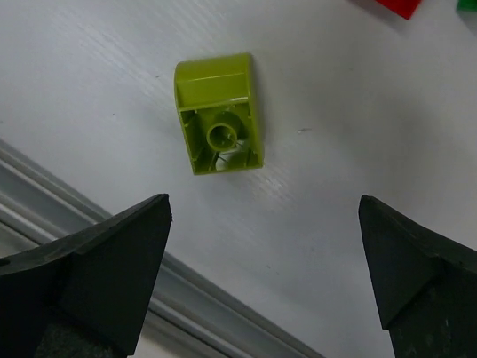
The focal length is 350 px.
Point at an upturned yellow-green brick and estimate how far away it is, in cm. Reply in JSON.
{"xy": [218, 115], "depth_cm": 15.0}
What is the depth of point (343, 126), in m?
0.169
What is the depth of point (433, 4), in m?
0.145
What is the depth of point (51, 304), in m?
0.073
